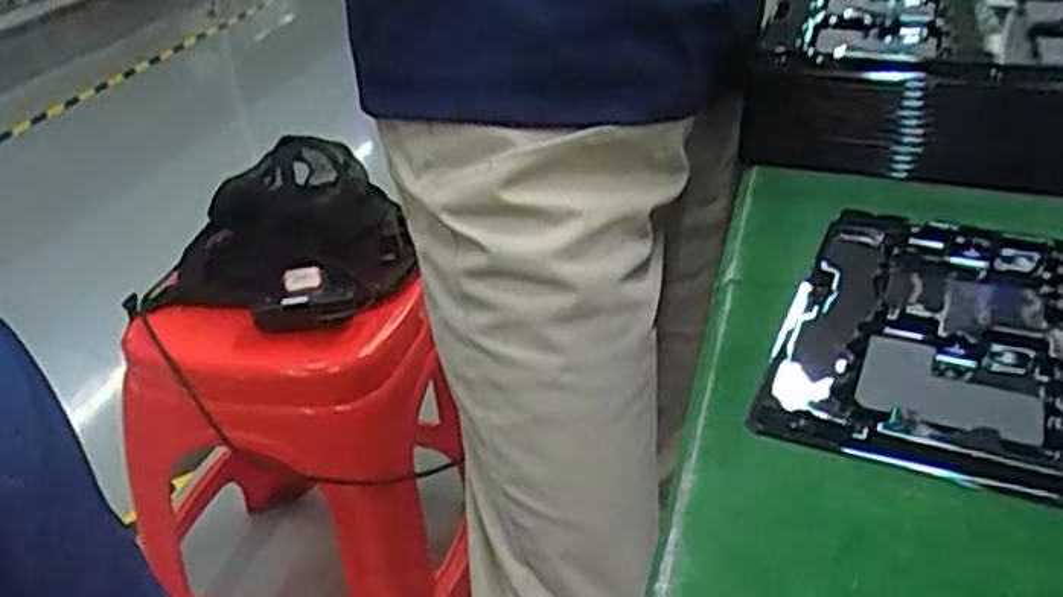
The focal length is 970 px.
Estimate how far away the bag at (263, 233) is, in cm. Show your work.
Edge pixels: (162, 277), (410, 277)
True span ≈ 28.0 cm
Span in pixels = 410 - 162 = 248 px
Depth = focal length * true span / span in pixels = 970 * 28.0 / 248 = 109.5 cm
